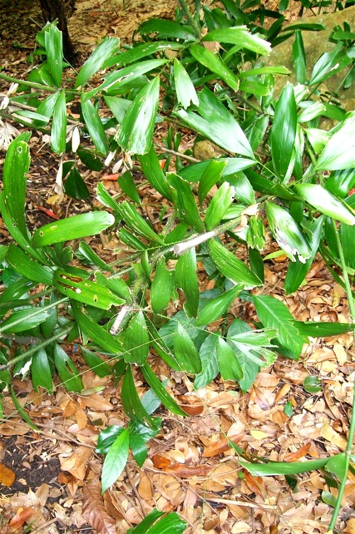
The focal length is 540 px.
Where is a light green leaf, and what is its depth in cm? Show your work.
Location: (73, 228)
Endpoints: (32, 239), (113, 217)
Size in pixels = sqrt((113 - 32)**2 + (239 - 217)**2) = 84 px
Real size ~ 15.3 cm
Depth = focal length * real size / size in pixels = 540 * 15.3 / 84 = 98.4 cm
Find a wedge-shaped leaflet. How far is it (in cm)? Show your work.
Location: (284, 131)
Endpoints: (280, 178), (288, 83)
Size in pixels = sqrt((288 - 280)**2 + (178 - 83)**2) = 95 px
Real size ~ 19.9 cm
Depth = focal length * real size / size in pixels = 540 * 19.9 / 95 = 113.1 cm
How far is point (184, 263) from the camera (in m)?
1.175
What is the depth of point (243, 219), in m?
1.217
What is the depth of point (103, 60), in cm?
124.3
